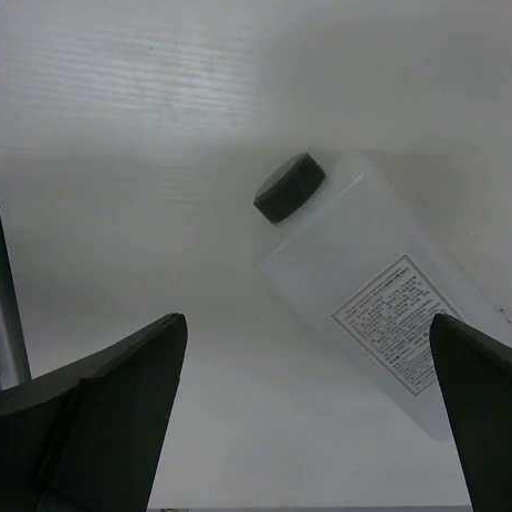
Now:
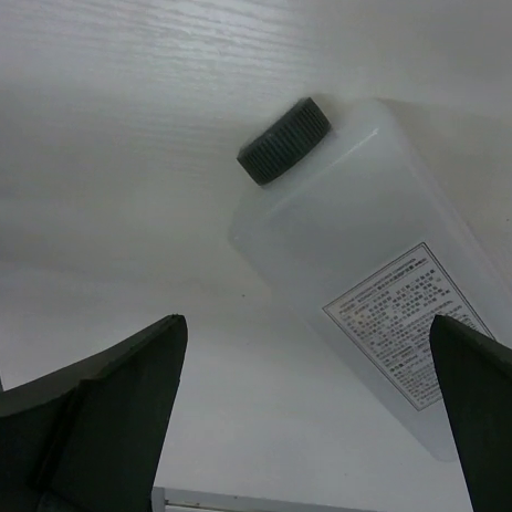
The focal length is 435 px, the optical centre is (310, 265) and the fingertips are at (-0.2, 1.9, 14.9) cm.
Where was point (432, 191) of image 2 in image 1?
[408, 216]
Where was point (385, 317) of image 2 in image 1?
[381, 318]
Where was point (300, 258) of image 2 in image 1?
[311, 277]
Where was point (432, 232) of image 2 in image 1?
[411, 247]
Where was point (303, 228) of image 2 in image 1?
[311, 253]
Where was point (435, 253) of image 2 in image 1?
[415, 263]
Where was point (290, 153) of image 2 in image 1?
[296, 198]
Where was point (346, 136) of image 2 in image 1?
[338, 181]
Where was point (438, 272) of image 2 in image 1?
[418, 277]
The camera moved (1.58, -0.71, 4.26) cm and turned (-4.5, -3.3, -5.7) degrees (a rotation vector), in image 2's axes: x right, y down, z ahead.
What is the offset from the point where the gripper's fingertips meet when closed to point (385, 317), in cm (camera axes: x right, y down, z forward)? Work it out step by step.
In image 1: (381, 318)
Lens distortion: small
With the camera's turn undone = (381, 318) rotated by (4.5, 3.3, 5.7) degrees = (402, 292)
Shift in y = 292 - 317 = -25 px
Pixels from centre = 292 - 265 = 27 px
Depth = (focal length · move down - pixels from centre · move ahead) / shift = (435 · (-0.71) - 27 · 4.26) / (-25) = (-308.85 - 115.02) / (-25) = -423.87 / (-25) = 17.0 cm
Right of the camera = (x - centre x) · depth / focal length = (385 - 310) · 17.0 / 435 = 2.9 cm
Down from the camera = (y - centre y) · depth / focal length = (317 - 265) · 17.0 / 435 = 2.0 cm
From the fingertips = (right, down, depth) - fingertips = (2.9, 2.0, 17.0) - (-0.2, 1.9, 14.9) = (3.1, 0.1, 2.1) cm
Between the fingers? maybe
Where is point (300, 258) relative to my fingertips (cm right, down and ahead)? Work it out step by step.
In image 1: (311, 277)
Lens distortion: small
With the camera's turn undone = (311, 277) rotated by (4.5, 3.3, 5.7) degrees = (337, 244)
Shift in x = 337 - 300 = 37 px
Pixels from centre = 337 - 310 = 27 px
Depth = (focal length · move right - pixels from centre · move ahead) / shift = (435 · 1.58 - 27 · 4.26) / 37 = (687.3 - 115.02) / 37 = 572.28 / 37 = 15.5 cm
Right of the camera = (x - centre x) · depth / focal length = (300 - 310) · 15.5 / 435 = -0.4 cm
Down from the camera = (y - centre y) · depth / focal length = (258 - 265) · 15.5 / 435 = -0.2 cm
From the fingertips = (right, down, depth) - fingertips = (-0.4, -0.2, 15.5) - (-0.2, 1.9, 14.9) = (-0.2, -2.1, 0.6) cm
Between the fingers? no
